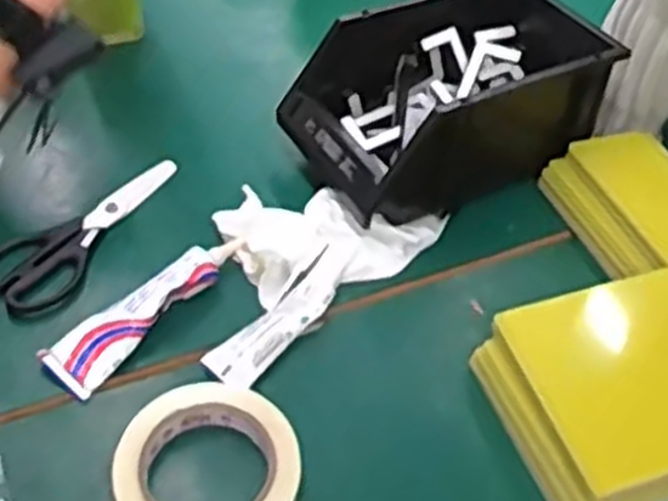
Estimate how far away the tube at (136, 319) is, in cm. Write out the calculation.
Endpoints: (55, 378), (243, 241)
Actual span ≈ 17.0 cm
Span in pixels = √((243 - 55)² + (378 - 241)²) = 233 px
Focal length ≈ 880 px
Depth = focal length · actual span / span in pixels = 880 · 17.0 / 233 = 64.2 cm
